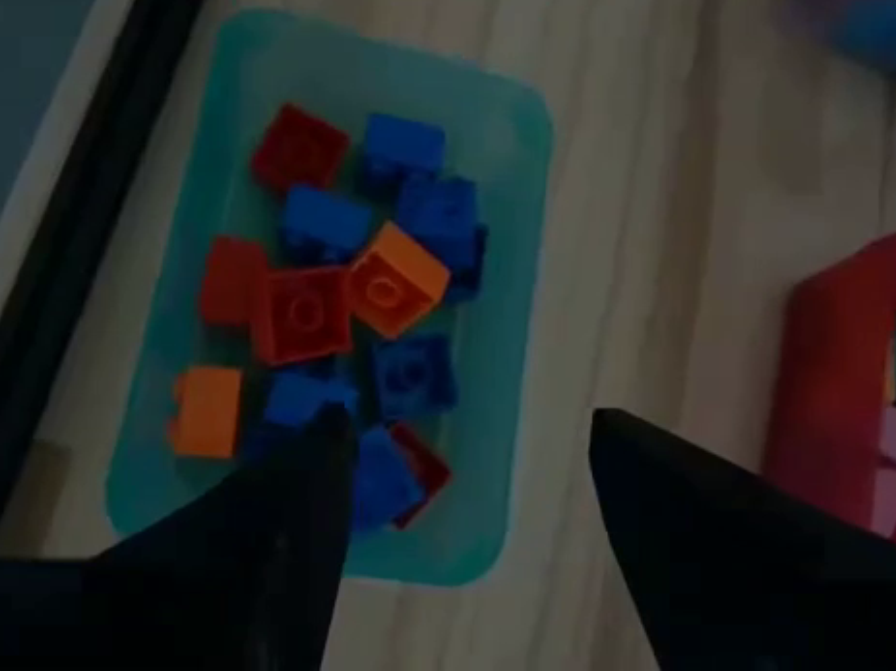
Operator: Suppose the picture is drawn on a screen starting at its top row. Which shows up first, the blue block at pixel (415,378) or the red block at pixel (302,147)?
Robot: the red block
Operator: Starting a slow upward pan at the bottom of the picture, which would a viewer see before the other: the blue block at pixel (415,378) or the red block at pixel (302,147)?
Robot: the blue block
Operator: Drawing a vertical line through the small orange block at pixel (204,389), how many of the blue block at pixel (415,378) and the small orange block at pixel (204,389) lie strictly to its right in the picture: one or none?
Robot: one
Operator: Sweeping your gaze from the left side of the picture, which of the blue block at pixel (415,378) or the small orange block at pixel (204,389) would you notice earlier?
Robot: the small orange block
